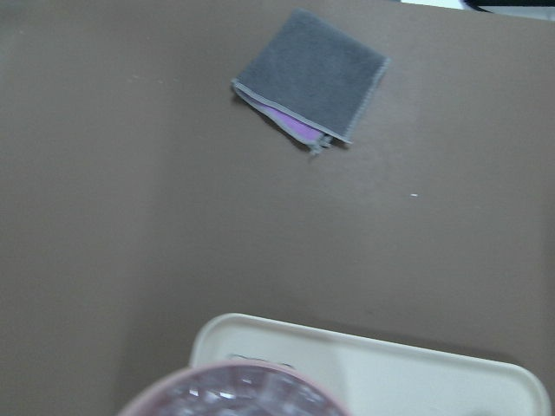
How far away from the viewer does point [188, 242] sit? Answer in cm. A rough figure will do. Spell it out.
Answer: Thirty-nine centimetres.
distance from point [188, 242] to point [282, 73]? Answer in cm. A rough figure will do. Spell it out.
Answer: Twenty centimetres.
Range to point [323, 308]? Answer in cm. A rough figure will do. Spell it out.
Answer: Thirty-seven centimetres.
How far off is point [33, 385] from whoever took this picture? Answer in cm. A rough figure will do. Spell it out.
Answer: Thirty-six centimetres.
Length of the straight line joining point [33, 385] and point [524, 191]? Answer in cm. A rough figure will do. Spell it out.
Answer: Fifty centimetres.
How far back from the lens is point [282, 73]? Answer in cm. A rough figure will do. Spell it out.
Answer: Forty-two centimetres.
